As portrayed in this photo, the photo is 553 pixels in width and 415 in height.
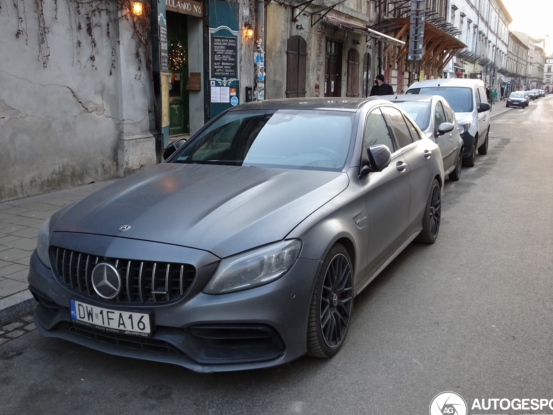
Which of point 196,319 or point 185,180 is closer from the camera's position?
point 196,319

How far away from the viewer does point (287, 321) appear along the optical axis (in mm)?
2882

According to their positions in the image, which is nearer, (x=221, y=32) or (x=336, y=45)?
(x=221, y=32)

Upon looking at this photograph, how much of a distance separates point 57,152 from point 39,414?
20.0 feet

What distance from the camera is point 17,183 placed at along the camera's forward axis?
7.55 meters

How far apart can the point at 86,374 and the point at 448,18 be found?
42327 mm

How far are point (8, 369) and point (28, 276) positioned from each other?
56cm

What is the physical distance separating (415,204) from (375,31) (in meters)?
17.4

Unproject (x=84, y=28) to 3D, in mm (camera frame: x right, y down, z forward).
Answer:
(-3006, -2805, 8544)

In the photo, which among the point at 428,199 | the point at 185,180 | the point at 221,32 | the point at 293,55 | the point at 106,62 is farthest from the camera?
the point at 293,55

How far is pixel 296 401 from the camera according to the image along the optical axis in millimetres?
2887

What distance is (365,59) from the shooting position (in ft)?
73.8

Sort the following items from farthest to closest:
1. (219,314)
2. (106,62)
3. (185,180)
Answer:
1. (106,62)
2. (185,180)
3. (219,314)

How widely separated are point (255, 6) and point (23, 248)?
979 centimetres

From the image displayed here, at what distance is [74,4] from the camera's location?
831cm

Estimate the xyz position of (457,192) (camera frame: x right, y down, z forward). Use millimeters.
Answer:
(2896, -237, 8768)

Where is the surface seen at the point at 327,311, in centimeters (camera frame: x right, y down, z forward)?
(30, 62, 327)

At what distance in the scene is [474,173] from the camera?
10908 millimetres

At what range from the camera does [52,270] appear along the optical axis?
3181 mm

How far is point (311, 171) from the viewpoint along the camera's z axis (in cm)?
386

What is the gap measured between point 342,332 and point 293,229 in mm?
866

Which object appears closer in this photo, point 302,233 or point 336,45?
point 302,233

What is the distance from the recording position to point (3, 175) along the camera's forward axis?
7.33 meters
